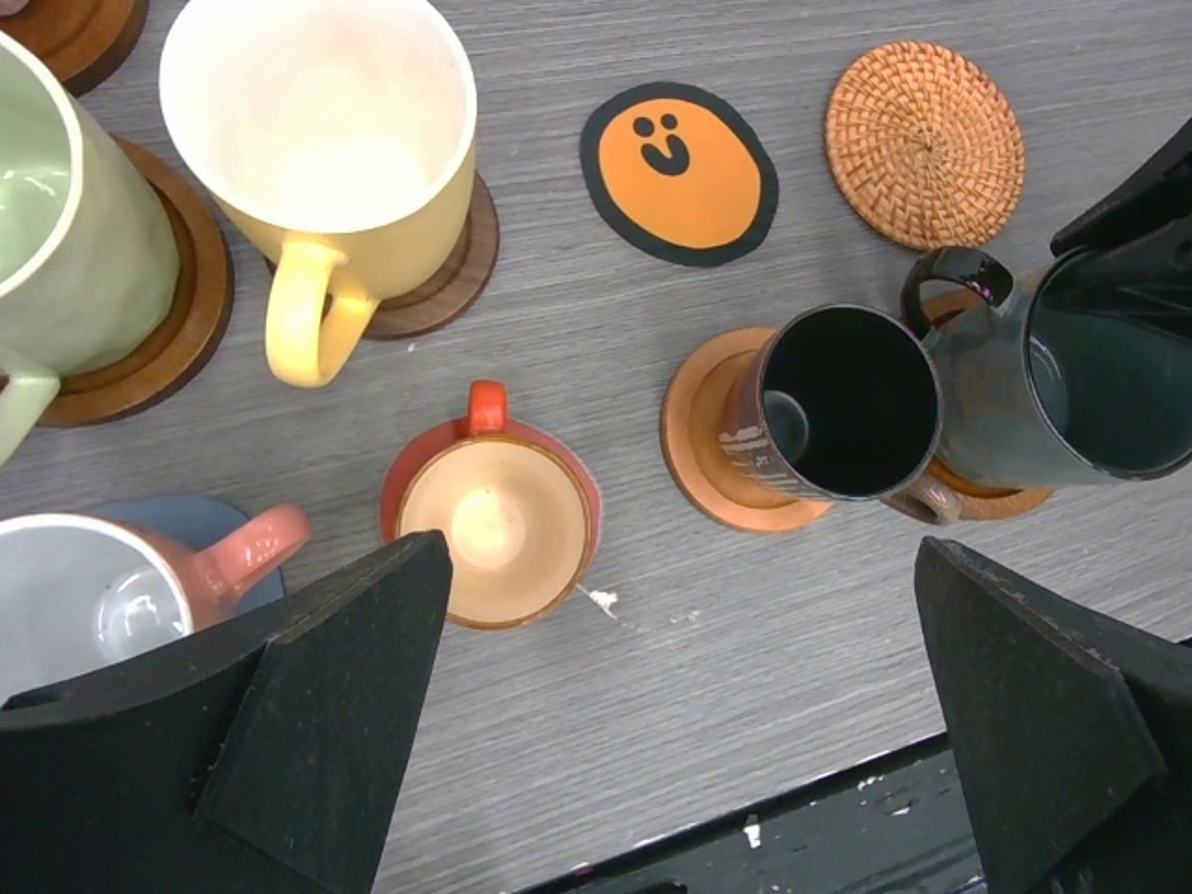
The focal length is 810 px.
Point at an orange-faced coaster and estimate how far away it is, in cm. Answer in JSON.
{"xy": [680, 176], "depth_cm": 35.6}
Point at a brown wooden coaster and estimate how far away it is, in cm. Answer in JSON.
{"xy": [110, 392], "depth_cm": 28.3}
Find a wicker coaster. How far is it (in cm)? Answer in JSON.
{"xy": [922, 125], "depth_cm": 38.9}
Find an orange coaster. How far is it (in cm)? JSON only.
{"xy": [725, 494], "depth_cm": 34.1}
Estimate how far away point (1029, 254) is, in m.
0.403
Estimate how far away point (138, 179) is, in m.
0.254
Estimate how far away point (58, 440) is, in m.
0.285
